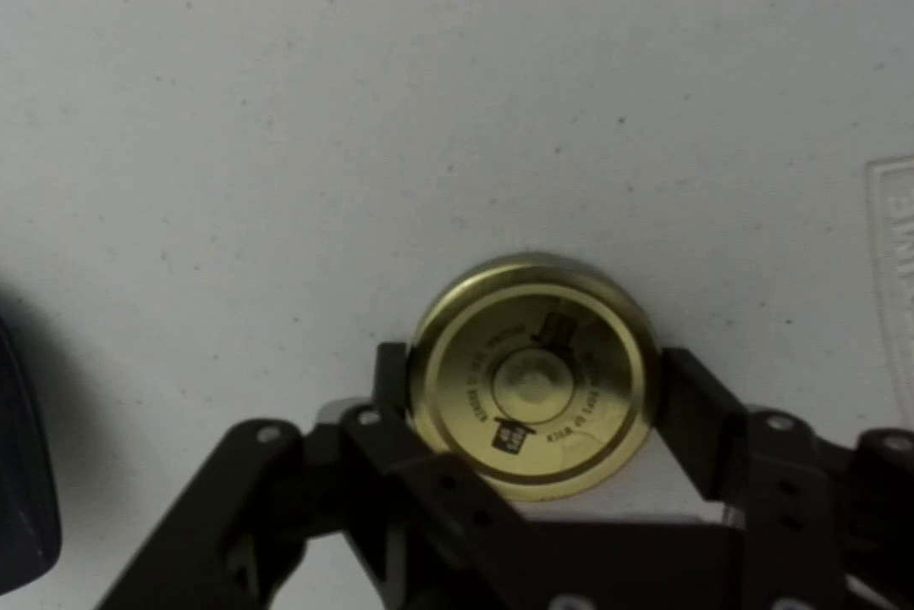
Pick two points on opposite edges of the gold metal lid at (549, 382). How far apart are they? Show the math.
Actual size ~ 6.4 cm
Endpoints: (432, 303), (642, 445)
Size in the image = sqrt((642 - 432)**2 + (445 - 303)**2) = 254 px
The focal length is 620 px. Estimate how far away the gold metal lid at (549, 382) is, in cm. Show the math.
Distance = focal length * actual size / size in the image = 620 * 6.4 / 254 = 15.6 cm
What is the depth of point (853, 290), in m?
0.153
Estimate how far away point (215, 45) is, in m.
0.147
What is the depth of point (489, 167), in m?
0.151
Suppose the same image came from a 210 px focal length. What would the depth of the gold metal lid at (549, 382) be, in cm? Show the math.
Distance = focal length * actual size / size in the image = 210 * 6.4 / 254 = 5.3 cm
